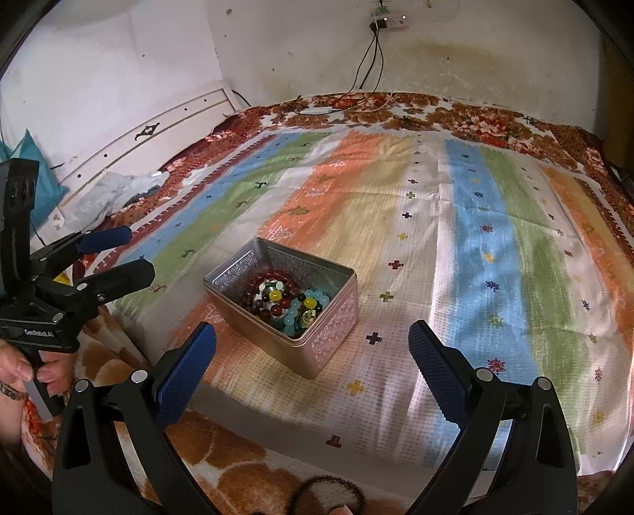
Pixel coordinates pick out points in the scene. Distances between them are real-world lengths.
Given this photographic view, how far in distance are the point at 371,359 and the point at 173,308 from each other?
0.272 metres

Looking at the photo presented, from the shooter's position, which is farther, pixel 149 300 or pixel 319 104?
pixel 319 104

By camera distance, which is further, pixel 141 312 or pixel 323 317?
pixel 141 312

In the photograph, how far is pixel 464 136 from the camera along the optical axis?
2.074 feet

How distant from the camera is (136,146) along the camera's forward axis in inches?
30.35

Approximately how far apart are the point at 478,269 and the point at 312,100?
1.138 m

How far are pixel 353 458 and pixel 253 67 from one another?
1.571 metres

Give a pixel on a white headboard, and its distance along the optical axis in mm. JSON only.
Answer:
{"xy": [131, 135], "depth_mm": 739}

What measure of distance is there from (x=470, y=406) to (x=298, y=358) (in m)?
0.151

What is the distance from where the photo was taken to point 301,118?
0.948 metres

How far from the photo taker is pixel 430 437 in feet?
0.497

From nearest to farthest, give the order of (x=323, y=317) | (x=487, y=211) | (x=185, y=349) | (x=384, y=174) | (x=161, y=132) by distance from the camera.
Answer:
(x=185, y=349)
(x=323, y=317)
(x=487, y=211)
(x=384, y=174)
(x=161, y=132)

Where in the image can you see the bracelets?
(285,303)

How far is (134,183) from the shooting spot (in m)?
0.698

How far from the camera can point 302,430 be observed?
17.9 centimetres

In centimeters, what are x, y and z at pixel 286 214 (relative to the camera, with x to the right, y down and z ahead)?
(-5.5, -8.4, 44.1)

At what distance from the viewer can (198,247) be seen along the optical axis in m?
0.402

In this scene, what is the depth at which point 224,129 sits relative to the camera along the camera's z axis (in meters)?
1.033

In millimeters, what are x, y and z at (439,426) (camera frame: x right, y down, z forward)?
(108, 146, 156)
